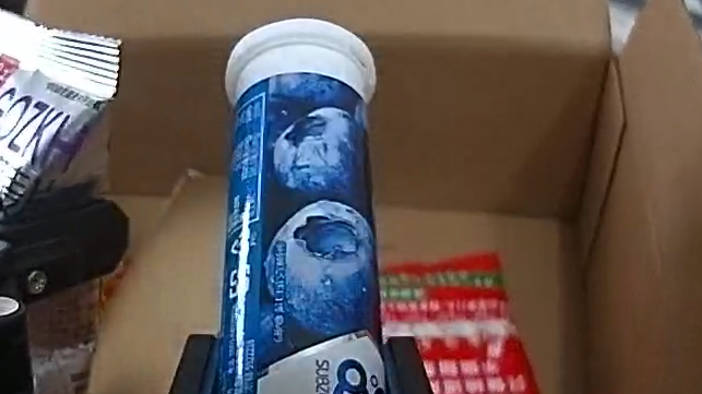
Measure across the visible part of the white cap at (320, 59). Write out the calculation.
Physical size ≈ 3.1 cm
Edges: (228, 62), (372, 58)
Size in pixels = √((372 − 228)² + (62 − 58)²) = 144 px
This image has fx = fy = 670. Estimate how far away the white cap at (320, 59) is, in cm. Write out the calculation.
Distance from the camera = focal length × physical size ÷ size in pixels = 670 × 3.1 ÷ 144 = 14.4 cm
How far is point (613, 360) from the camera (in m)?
0.18
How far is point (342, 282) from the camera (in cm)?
10.8
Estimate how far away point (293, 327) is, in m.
0.10
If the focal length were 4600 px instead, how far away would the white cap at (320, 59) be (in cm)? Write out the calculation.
Distance from the camera = focal length × physical size ÷ size in pixels = 4600 × 3.1 ÷ 144 = 99.0 cm
